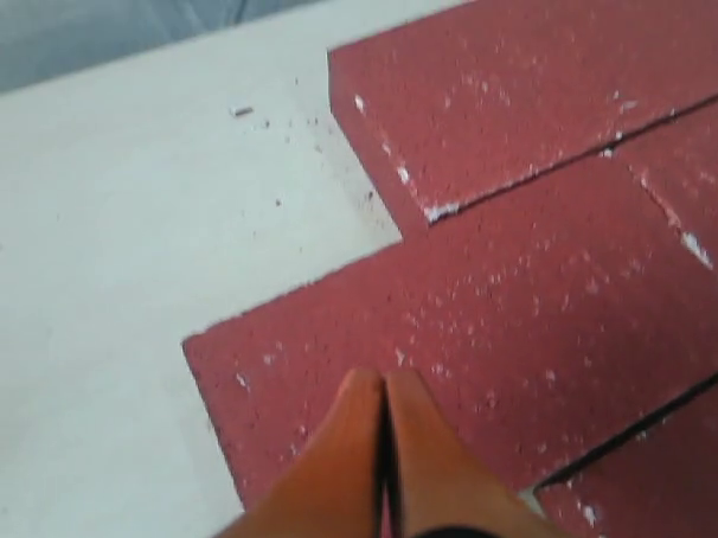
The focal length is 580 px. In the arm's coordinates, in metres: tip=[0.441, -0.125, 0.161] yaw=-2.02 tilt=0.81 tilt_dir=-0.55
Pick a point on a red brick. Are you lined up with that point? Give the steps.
Red brick: at (482, 94)
Spot straight below the gripper: (347, 475)
Offset right in the image: about 0.073 m
Offset up in the image: about 0.204 m
Image right, in the arm's axes = (cos(yaw), sin(yaw)) = (cos(-2.02), sin(-2.02)) = (-0.434, -0.901)
Image up, in the arm's axes = (-sin(yaw), cos(yaw)) = (0.901, -0.434)
Move = offset right * image right + offset up * image up = 0.073 * (-0.434, -0.901) + 0.204 * (0.901, -0.434) = (0.152, -0.154) m
Target = tip + move = (0.441, -0.125) + (0.152, -0.154) = (0.593, -0.279) m
Length of the move = sqrt(0.152^2 + (-0.154)^2) = 0.216 m
Lined up (within 0.02 m)? 0.216 >= 0.02, so no
